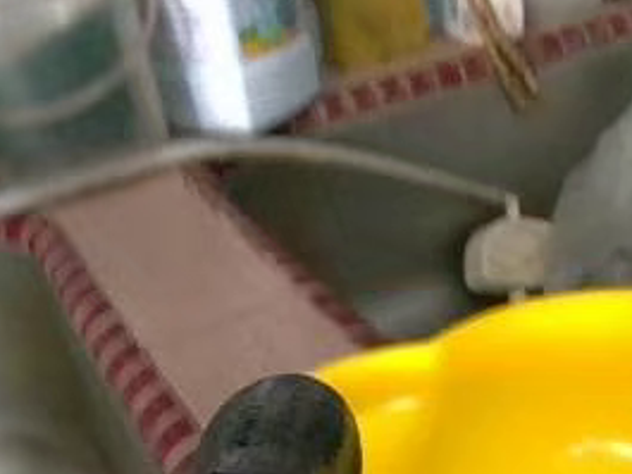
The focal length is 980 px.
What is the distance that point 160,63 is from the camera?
54.0cm

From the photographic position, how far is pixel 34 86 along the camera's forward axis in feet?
1.564

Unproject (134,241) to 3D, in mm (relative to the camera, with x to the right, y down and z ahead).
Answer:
(-79, 3, 445)

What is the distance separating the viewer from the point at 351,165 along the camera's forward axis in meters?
0.567

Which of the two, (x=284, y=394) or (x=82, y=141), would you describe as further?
(x=82, y=141)

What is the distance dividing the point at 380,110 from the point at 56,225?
204mm

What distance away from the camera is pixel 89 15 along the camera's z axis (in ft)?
1.610

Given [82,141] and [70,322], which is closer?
[70,322]

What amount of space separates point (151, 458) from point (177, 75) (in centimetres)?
27.6

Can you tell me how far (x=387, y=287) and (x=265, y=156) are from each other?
13.5 centimetres

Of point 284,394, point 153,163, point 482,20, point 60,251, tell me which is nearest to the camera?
point 284,394

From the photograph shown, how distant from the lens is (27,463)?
52.4cm

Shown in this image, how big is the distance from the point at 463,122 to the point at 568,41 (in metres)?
0.096

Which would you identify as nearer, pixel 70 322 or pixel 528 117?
pixel 70 322

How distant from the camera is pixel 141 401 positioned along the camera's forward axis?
0.333 m

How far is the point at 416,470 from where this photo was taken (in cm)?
19.8

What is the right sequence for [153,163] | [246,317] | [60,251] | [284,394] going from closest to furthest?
[284,394] < [246,317] < [60,251] < [153,163]

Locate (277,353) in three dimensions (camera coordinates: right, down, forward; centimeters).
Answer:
(-1.3, 4.1, 33.9)

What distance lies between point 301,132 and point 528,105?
15.9 centimetres

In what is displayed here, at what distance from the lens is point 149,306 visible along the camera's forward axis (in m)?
0.390

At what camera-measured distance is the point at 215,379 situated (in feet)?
1.091

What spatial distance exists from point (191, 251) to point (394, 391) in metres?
0.230

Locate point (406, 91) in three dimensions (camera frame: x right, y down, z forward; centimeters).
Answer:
(5.6, -8.7, 59.3)
